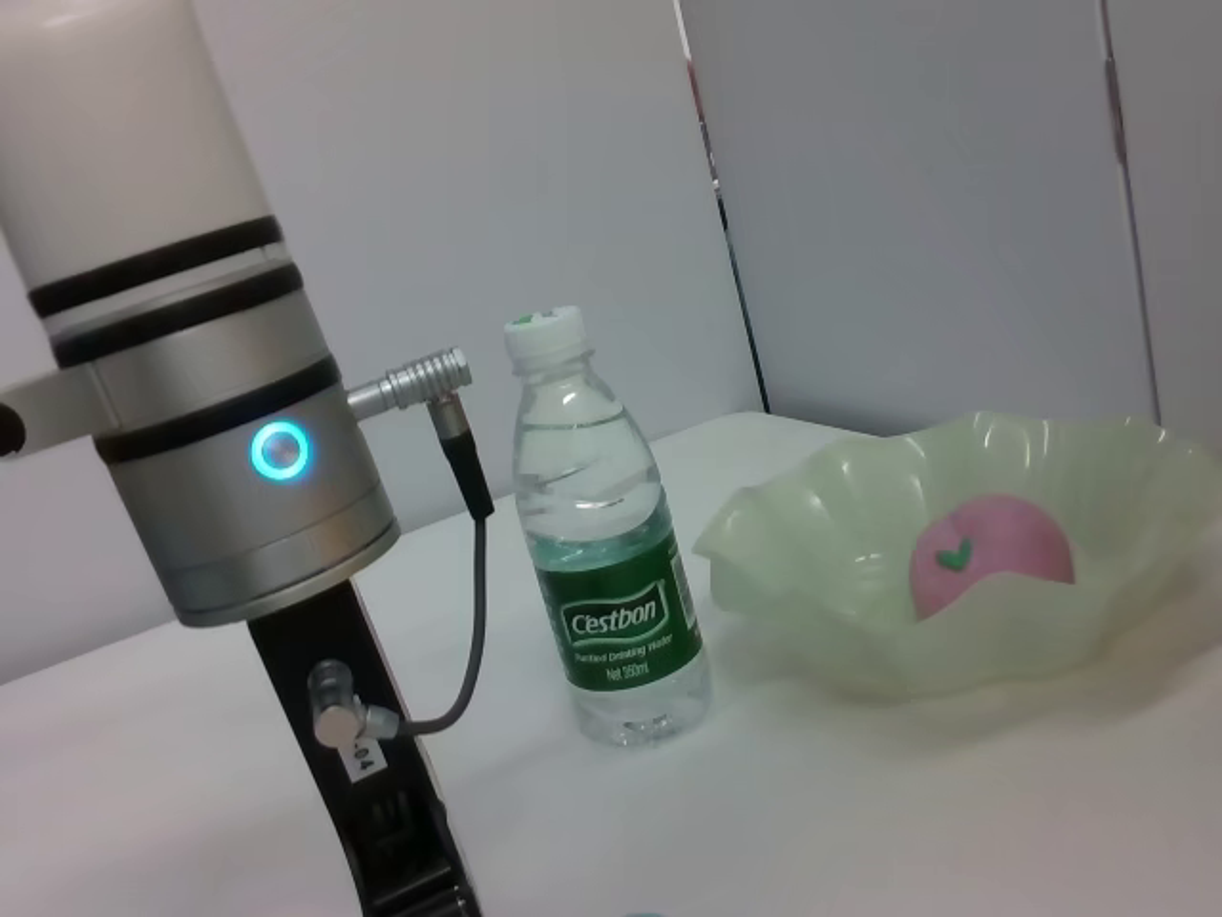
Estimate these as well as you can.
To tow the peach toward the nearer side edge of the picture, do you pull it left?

no

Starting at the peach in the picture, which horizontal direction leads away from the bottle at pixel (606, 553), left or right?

right

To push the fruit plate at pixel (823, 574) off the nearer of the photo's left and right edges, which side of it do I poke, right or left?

left

